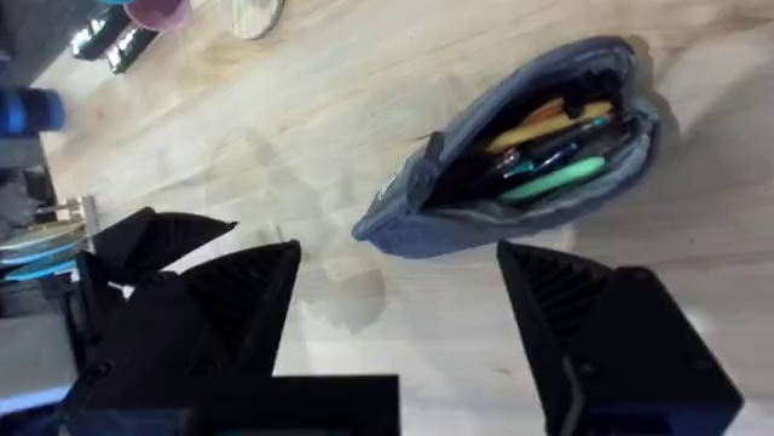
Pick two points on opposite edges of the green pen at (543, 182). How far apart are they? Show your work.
Real size ≈ 7.0 cm
Edges: (500, 199), (605, 160)
Size in the image = sqrt((605 - 500)^2 + (199 - 160)^2) = 112 px
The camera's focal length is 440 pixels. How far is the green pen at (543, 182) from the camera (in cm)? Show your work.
Depth = focal length * real size / size in the image = 440 * 7.0 / 112 = 27.5 cm
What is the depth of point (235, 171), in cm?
53.4
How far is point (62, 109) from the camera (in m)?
0.763
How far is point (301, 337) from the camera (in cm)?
51.5
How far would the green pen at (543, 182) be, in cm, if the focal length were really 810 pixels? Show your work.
Depth = focal length * real size / size in the image = 810 * 7.0 / 112 = 50.6 cm
